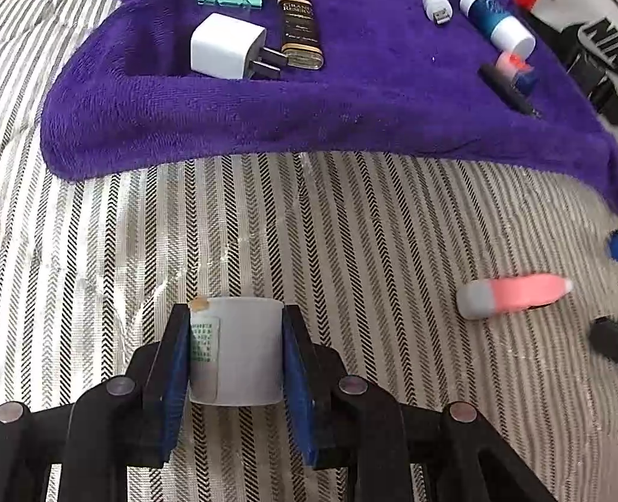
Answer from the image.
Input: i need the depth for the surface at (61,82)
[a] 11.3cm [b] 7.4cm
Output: [a] 11.3cm
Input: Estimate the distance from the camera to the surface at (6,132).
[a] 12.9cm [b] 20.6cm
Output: [a] 12.9cm
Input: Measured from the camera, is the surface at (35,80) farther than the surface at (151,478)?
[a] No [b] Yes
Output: [b] Yes
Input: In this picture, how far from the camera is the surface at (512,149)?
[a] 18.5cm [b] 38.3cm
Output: [a] 18.5cm
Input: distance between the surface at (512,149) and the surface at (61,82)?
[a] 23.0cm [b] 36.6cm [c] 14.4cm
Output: [a] 23.0cm
